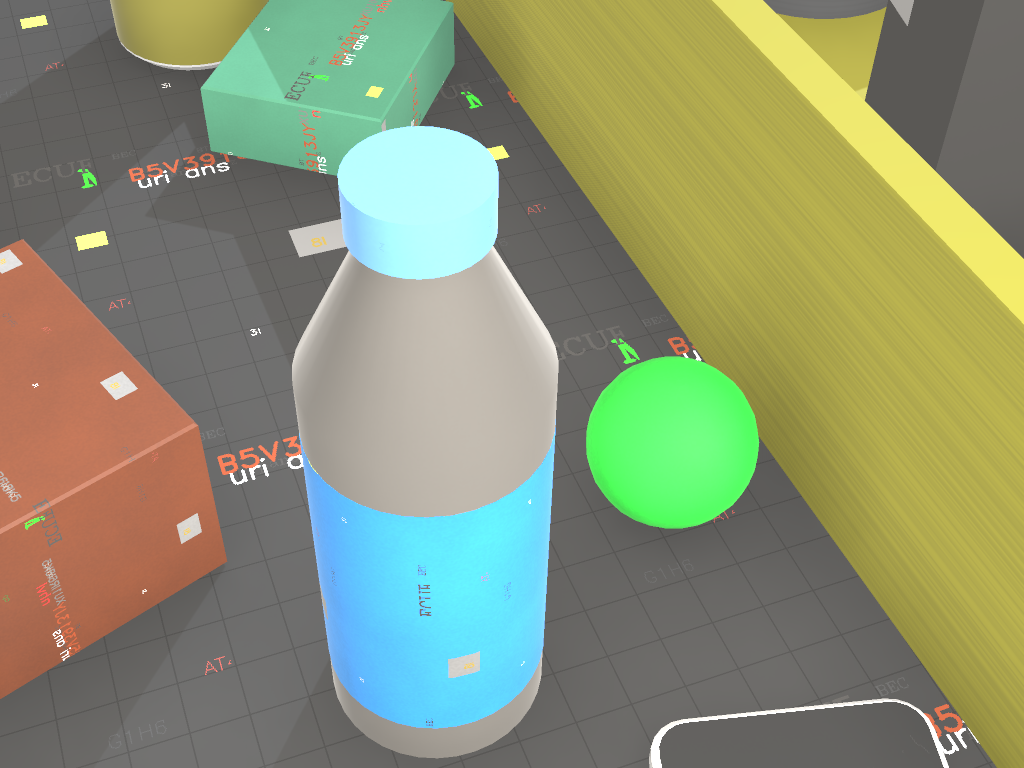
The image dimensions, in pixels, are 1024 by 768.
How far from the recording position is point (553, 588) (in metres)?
0.40

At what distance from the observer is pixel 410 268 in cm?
26.1

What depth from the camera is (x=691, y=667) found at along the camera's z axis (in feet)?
1.26

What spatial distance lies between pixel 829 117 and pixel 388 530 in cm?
15.7

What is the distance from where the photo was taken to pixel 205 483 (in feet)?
1.24

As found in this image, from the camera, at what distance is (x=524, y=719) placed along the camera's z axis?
14.63 inches

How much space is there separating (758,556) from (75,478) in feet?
0.63

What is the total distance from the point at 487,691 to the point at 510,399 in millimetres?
97

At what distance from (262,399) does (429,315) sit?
193mm

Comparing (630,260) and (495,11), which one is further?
(495,11)

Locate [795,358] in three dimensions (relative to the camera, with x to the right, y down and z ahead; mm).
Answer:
(82, -7, 406)

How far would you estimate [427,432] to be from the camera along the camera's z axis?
278mm

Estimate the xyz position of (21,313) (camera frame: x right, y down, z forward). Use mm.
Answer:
(-135, -19, 390)

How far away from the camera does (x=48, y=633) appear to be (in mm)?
370

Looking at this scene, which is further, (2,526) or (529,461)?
(2,526)

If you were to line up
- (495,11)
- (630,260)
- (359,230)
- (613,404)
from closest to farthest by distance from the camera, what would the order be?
(359,230) < (613,404) < (630,260) < (495,11)

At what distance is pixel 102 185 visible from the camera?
525 mm
